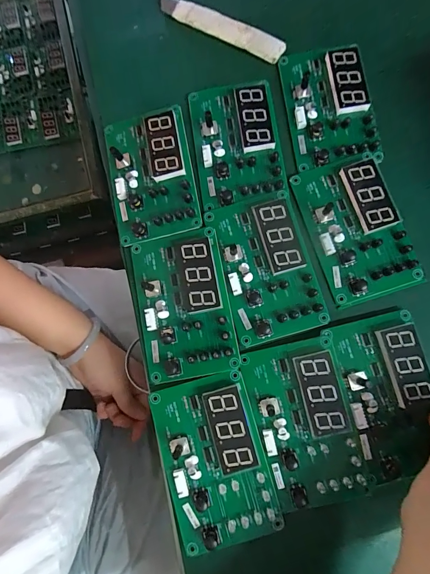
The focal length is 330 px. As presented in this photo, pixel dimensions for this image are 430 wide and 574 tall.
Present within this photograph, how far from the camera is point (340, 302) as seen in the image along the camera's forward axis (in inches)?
10.87

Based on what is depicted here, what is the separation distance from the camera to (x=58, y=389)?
0.32m

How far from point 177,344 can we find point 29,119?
68.6 centimetres

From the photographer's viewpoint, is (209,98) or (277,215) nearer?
(277,215)

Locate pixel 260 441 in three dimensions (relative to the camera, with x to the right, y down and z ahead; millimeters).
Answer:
(35, 119, 253)

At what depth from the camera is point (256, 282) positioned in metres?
0.28

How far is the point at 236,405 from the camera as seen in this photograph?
0.25m

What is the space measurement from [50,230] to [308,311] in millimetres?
699

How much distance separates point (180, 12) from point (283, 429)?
40.0 centimetres

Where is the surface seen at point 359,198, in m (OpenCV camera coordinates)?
(0.123, -0.076, 0.281)

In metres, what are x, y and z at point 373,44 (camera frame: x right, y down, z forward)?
(0.164, -0.250, 0.340)

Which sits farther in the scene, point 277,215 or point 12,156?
point 12,156

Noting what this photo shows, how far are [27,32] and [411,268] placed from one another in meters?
0.93

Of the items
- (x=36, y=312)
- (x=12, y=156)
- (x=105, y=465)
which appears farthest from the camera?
(x=12, y=156)

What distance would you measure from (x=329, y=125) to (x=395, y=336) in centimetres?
19.3

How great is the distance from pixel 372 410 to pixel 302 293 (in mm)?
104

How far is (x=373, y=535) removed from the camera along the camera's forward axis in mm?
244

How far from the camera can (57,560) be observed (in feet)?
0.77

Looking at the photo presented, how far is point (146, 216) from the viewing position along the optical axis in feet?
0.96

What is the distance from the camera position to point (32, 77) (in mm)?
726

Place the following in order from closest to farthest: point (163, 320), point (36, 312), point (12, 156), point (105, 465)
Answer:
point (163, 320)
point (36, 312)
point (105, 465)
point (12, 156)

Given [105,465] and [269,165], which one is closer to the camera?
[269,165]

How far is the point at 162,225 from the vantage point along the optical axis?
0.29m
